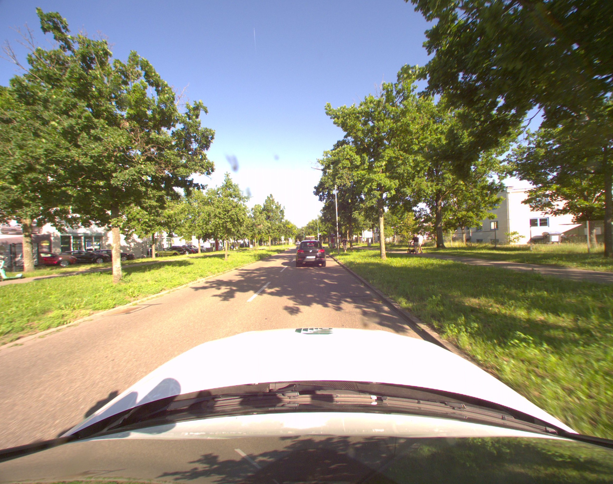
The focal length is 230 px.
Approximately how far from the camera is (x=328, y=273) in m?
11.2

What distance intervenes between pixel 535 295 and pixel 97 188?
14.5 metres

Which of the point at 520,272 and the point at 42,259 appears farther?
the point at 42,259

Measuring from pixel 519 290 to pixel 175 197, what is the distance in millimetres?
14470

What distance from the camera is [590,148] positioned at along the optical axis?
3687mm

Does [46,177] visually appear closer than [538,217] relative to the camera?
Yes

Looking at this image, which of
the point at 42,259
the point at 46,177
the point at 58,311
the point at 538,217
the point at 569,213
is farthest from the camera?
the point at 538,217

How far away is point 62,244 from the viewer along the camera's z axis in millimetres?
25511

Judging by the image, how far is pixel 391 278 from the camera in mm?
7486

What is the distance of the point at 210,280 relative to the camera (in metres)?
10.4

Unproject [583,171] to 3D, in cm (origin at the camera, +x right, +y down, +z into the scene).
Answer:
(1138, -286, 957)

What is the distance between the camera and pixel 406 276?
324 inches

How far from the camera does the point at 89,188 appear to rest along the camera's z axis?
365 inches

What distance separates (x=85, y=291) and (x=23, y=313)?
2.41m

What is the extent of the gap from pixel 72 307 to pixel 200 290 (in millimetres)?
3144

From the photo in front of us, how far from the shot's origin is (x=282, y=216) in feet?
150

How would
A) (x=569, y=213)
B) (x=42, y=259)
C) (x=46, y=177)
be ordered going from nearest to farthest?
1. (x=46, y=177)
2. (x=569, y=213)
3. (x=42, y=259)

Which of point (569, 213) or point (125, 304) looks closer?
point (125, 304)

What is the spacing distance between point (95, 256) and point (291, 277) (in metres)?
27.7

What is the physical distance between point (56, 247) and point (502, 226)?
52673 millimetres

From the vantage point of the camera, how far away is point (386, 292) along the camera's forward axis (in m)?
6.23

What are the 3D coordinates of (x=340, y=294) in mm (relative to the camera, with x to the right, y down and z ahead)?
(870, 1558, 6766)

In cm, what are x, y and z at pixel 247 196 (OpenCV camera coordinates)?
(-632, -438, 2307)
